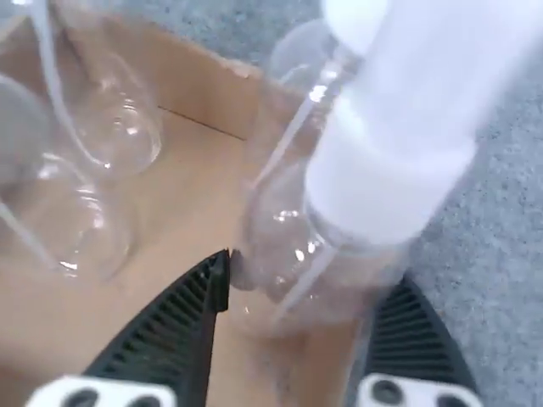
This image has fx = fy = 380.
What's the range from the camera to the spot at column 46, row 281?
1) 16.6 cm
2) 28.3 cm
1

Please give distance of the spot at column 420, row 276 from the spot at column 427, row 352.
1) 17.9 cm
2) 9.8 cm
2

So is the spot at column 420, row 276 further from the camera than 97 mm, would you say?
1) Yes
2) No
1

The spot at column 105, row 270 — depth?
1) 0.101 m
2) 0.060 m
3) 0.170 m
3

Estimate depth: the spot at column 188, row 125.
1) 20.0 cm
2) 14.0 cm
1

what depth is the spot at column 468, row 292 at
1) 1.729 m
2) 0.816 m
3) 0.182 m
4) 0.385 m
3

